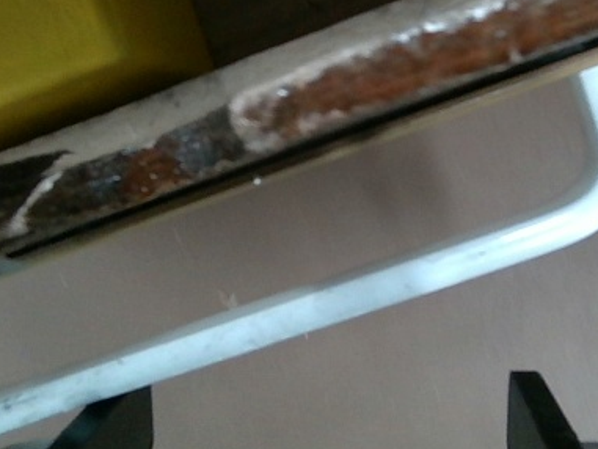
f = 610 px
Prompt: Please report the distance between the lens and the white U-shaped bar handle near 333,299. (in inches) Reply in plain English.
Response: The range from the camera to the white U-shaped bar handle near 333,299 is 5.6 in.

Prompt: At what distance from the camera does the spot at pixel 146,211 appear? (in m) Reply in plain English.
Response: Seen from the camera, the spot at pixel 146,211 lies at a depth of 0.124 m.

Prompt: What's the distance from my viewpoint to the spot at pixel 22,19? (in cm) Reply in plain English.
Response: Along the camera's viewing axis, the spot at pixel 22,19 is 14.0 cm out.

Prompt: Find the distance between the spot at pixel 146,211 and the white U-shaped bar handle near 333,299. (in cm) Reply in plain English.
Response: As the crow flies, the spot at pixel 146,211 to the white U-shaped bar handle near 333,299 is 4.6 cm.

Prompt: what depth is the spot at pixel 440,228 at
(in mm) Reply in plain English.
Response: The camera sees the spot at pixel 440,228 at a depth of 264 mm.

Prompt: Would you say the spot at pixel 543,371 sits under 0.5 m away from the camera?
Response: Yes.

